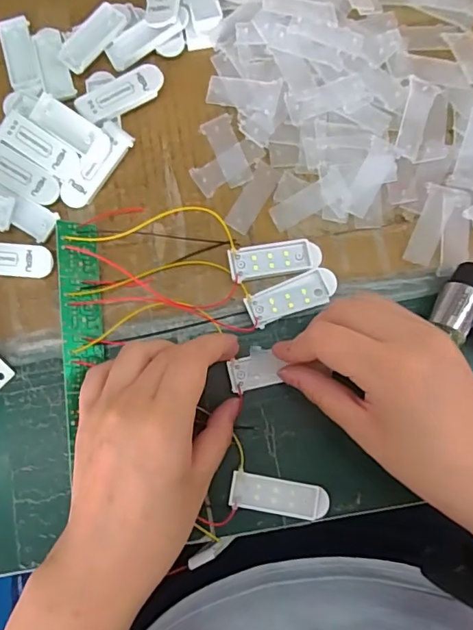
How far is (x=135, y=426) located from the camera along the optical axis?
22.5 centimetres

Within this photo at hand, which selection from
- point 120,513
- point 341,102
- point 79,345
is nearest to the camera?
point 120,513

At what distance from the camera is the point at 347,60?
1.078 ft

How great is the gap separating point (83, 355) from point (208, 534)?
130 mm

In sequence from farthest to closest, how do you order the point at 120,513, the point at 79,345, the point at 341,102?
the point at 341,102
the point at 79,345
the point at 120,513

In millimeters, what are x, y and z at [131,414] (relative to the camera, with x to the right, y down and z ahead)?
(-51, 48, 229)

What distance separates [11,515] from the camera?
0.278 meters

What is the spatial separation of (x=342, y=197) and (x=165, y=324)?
135mm

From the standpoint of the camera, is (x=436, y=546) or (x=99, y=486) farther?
(x=436, y=546)

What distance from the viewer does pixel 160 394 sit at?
235 millimetres

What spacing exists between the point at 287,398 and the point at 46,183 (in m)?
0.205

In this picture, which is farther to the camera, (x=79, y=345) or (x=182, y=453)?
(x=79, y=345)

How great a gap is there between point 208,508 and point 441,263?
20.9 cm

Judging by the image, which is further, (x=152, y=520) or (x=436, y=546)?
(x=436, y=546)

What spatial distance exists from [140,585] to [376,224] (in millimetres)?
250

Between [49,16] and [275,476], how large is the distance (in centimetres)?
34.2

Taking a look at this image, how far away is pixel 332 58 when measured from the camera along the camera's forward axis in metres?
0.327

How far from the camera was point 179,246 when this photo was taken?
0.316 meters

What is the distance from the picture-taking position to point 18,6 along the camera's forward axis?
0.344 m

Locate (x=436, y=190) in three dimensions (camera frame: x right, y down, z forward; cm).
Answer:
(12.1, -7.5, 31.4)

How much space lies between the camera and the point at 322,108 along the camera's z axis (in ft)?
1.060

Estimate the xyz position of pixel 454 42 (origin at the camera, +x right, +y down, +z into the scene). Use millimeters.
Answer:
(139, -175, 342)

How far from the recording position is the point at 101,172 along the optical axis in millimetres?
312
